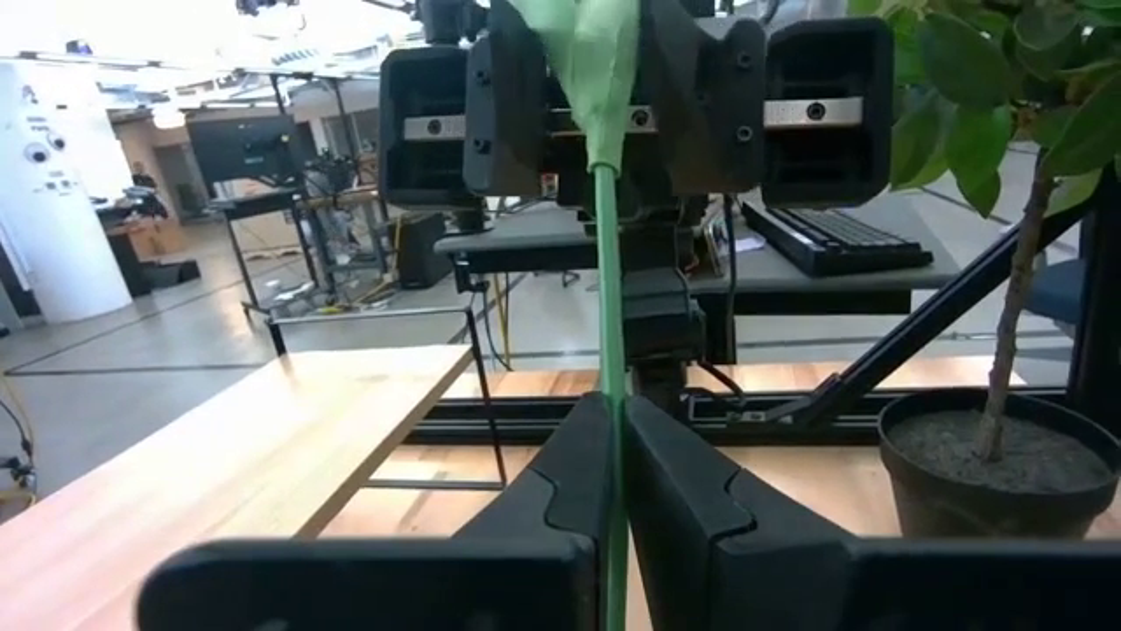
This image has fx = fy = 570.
1. In the real world, how long is the broad leaf near (958, 53) in centimetres? Just the number.
4.6
2. Tell me the distance from the viewpoint to the broad leaf near (958, 53). Answer in centimetres. Just the number.
23.5
3. Checking: how far is the dark pot from my camera right now in centimetres? Just the number.
32.2
